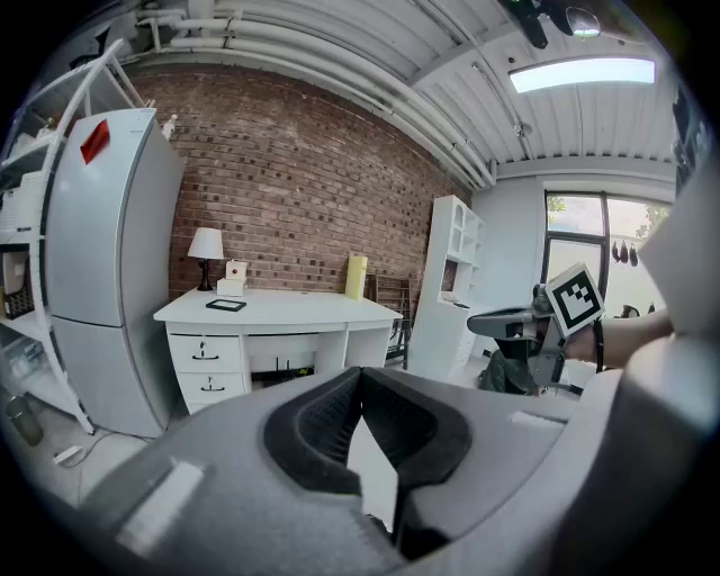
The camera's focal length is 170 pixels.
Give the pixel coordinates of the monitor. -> I don't see a monitor.
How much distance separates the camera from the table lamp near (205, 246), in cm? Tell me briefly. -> About 72.7 cm from the camera.
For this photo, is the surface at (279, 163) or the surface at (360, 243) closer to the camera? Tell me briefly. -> Closer: the surface at (279, 163)
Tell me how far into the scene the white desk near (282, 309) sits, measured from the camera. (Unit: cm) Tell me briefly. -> Estimated at 78.0 cm.
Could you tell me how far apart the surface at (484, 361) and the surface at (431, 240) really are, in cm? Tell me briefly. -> Roughly 180.9 cm in a straight line.
